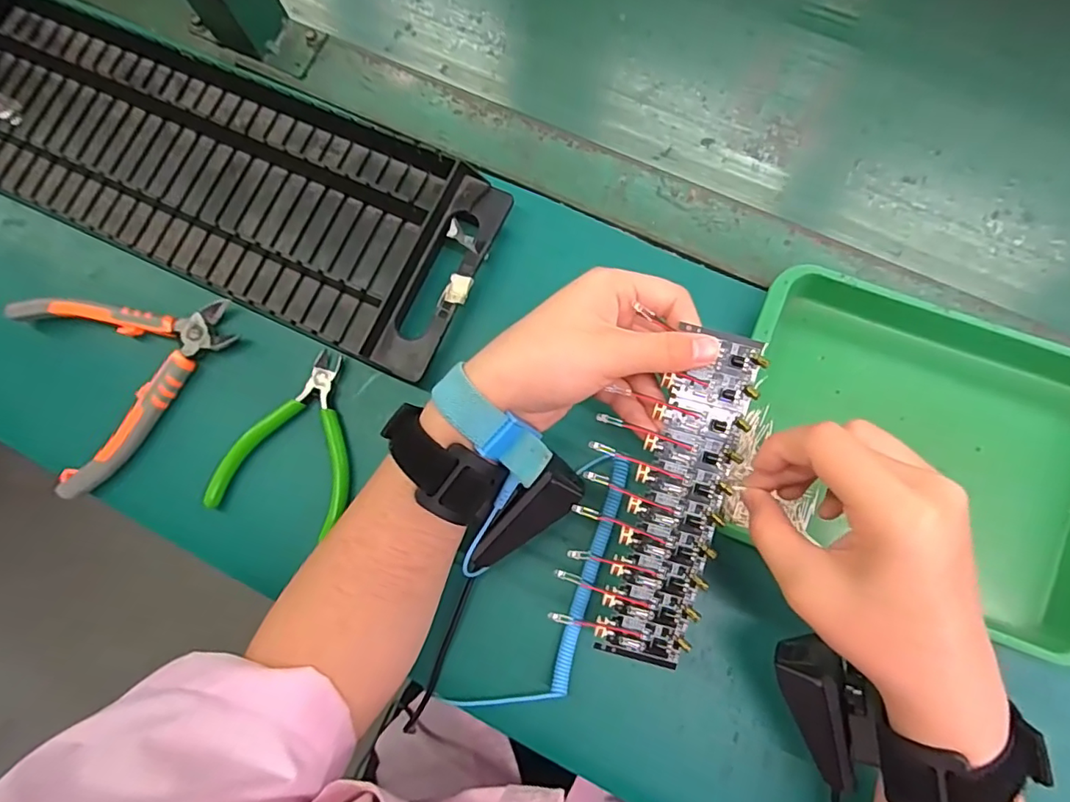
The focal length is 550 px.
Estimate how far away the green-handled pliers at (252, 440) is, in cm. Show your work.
Edges: (338, 353), (213, 509)
Actual size parallel to the image plane ≈ 12.6 cm
Size in pixels = √((338 - 213)² + (509 - 353)²) = 200 px
Depth = focal length · actual size / size in pixels = 550 · 12.6 / 200 = 34.6 cm
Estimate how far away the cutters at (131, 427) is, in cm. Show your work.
Edges: (4, 308), (228, 306)
Actual size parallel to the image plane ≈ 14.5 cm
Size in pixels = √((228 - 4)² + (308 - 306)²) = 224 px
Depth = focal length · actual size / size in pixels = 550 · 14.5 / 224 = 35.6 cm
